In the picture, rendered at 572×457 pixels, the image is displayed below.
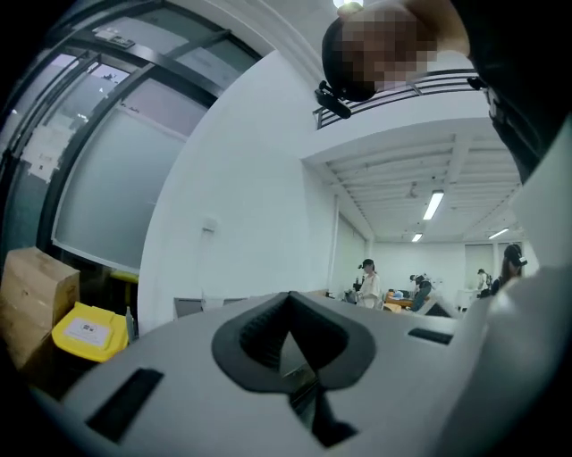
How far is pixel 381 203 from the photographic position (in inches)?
101.57

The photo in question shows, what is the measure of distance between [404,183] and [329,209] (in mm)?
1387

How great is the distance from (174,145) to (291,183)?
3.887 ft

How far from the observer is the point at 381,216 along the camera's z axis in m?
3.183

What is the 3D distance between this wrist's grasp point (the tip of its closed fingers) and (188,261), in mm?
882

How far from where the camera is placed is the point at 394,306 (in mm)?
2403

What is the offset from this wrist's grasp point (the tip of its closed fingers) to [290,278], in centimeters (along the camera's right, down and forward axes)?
(3.9, 49.5, 128.8)

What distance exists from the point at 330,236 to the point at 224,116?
2066 mm

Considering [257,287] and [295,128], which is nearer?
[257,287]

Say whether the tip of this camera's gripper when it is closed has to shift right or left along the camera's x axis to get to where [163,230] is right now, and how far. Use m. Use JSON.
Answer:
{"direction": "left", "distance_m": 0.702}

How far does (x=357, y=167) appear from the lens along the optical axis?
1770 mm

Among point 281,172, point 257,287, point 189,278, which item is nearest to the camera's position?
point 189,278

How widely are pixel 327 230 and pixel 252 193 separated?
4.598ft

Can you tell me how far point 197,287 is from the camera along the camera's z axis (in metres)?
0.752

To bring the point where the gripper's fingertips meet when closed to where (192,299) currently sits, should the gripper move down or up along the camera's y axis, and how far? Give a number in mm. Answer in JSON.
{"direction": "down", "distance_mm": 246}

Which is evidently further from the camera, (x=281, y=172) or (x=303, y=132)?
(x=303, y=132)

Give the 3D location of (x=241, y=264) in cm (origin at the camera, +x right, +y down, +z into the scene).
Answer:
(-34.1, 29.0, 99.7)

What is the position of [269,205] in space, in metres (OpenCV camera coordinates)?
(-0.148, -0.198, 1.210)

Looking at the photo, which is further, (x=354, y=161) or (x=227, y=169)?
(x=354, y=161)

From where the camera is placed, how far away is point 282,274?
4.329 ft

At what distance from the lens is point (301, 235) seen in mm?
1560

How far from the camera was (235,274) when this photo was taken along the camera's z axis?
95.5 cm

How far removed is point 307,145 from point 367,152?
2.584 feet

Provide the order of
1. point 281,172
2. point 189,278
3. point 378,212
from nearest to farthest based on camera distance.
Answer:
point 189,278 < point 281,172 < point 378,212

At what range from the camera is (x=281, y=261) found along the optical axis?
1317 mm

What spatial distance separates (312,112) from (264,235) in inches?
87.47

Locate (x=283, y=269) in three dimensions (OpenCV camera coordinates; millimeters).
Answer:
(-20, 426, 1332)
